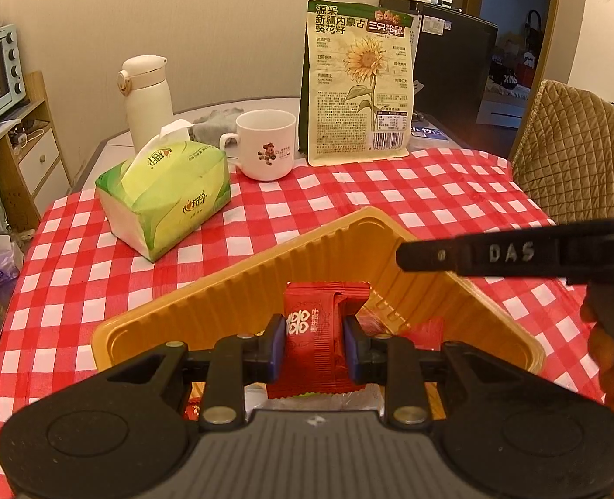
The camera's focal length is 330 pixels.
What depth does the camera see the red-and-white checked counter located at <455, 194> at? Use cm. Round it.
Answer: roughly 46 cm
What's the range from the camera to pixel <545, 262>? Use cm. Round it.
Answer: roughly 9 cm
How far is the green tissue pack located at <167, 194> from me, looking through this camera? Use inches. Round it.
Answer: roughly 12 in
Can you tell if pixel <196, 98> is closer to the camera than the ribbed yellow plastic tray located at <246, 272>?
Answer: no
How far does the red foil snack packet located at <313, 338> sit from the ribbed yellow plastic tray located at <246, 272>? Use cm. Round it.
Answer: roughly 12 cm
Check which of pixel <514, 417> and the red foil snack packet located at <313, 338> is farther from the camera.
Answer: the red foil snack packet located at <313, 338>
